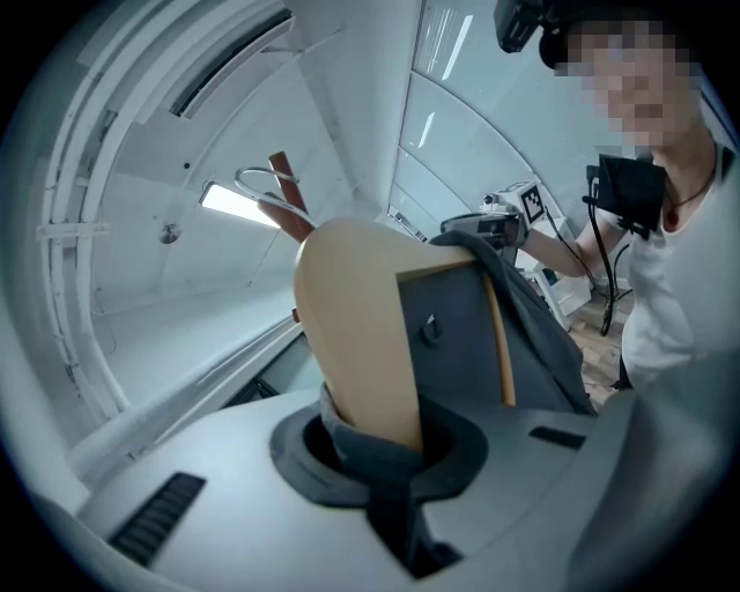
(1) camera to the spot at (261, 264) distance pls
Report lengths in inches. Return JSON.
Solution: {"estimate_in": 107.1}
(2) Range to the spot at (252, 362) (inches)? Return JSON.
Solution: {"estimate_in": 69.5}
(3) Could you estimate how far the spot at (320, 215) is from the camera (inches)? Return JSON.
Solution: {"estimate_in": 142.7}
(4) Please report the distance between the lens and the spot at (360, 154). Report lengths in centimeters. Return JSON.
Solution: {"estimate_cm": 252.4}
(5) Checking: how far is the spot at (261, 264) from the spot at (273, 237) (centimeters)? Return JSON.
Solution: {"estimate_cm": 52.5}
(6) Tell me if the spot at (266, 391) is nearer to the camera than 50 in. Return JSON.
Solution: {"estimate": false}
